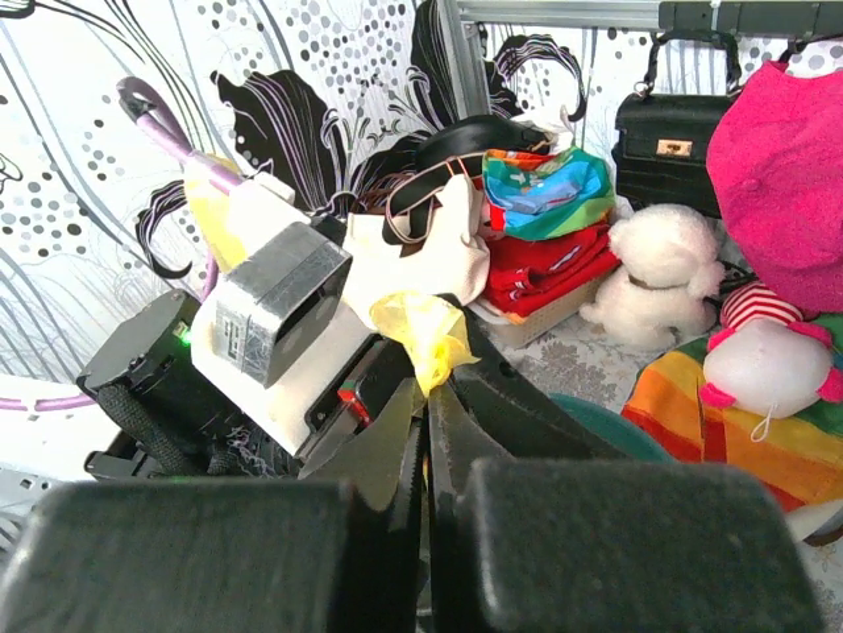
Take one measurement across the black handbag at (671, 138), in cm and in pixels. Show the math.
Real span ≈ 20.6 cm
Opposite edges: (661, 202), (689, 31)
Apparent span = √((689 - 661)² + (202 - 31)²) = 173 px
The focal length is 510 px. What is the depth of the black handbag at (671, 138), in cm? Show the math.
Depth = focal length · real span / apparent span = 510 · 20.6 / 173 = 60.7 cm
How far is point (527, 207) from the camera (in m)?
0.751
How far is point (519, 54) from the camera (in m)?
0.805
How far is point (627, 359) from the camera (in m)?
0.755
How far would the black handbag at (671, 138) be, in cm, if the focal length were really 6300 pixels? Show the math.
Depth = focal length · real span / apparent span = 6300 · 20.6 / 173 = 750.2 cm
